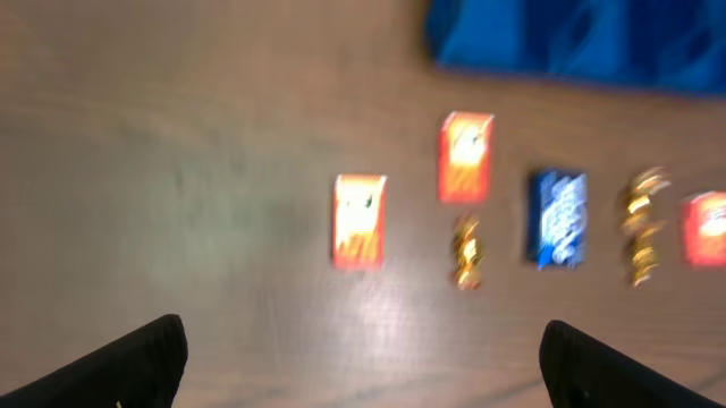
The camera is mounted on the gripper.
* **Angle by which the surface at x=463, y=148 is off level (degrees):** 0
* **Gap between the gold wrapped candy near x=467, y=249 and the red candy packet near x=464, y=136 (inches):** 0.5
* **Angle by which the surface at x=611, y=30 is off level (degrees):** 2
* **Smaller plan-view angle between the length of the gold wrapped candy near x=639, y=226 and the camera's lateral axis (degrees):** 78
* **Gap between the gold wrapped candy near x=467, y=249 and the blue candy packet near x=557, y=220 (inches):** 1.7
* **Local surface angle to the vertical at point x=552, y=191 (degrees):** 86
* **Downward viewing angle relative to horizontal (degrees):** 78
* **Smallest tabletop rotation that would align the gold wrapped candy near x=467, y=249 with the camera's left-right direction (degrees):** 89
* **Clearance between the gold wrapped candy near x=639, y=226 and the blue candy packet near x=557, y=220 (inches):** 1.6
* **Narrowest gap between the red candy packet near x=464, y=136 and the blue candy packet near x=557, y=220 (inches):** 1.5
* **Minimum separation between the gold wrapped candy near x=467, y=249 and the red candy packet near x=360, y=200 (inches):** 2.4
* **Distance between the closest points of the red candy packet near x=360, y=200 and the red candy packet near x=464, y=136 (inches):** 1.8
